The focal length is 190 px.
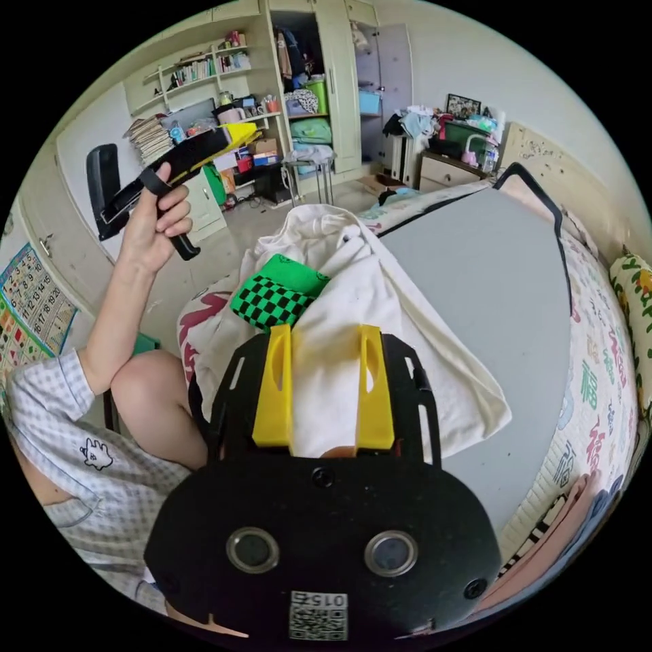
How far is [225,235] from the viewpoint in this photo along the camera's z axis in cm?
143.1

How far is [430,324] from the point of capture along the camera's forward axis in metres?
0.213

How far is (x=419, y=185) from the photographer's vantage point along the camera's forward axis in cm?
129.8

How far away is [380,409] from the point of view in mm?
67

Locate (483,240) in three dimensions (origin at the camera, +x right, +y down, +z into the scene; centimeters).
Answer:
(37.7, -21.1, 33.4)

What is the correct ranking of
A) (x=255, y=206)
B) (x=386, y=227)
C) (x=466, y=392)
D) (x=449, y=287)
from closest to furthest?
(x=466, y=392) → (x=449, y=287) → (x=386, y=227) → (x=255, y=206)

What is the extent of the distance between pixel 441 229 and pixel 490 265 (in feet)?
0.457

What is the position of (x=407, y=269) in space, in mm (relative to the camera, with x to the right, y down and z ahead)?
(138, -99, 294)

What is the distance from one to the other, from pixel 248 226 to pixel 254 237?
0.754ft

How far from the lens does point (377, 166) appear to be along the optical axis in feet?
6.031

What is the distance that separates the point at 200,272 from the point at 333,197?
4.523 ft

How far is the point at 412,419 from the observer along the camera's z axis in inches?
2.51

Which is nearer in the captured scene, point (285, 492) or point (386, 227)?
point (285, 492)

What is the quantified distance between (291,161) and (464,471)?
1.489 m

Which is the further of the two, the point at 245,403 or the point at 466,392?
the point at 466,392

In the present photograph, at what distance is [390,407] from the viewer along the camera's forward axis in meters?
0.068

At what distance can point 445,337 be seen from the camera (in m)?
0.205

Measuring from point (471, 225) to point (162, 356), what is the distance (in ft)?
2.491

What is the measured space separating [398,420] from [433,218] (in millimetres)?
504

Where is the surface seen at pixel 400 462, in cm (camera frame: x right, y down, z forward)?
(2.3, 4.0, 4.7)

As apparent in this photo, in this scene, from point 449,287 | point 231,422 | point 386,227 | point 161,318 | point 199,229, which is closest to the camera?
point 231,422

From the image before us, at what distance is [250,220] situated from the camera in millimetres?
1522

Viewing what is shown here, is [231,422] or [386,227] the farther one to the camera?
[386,227]
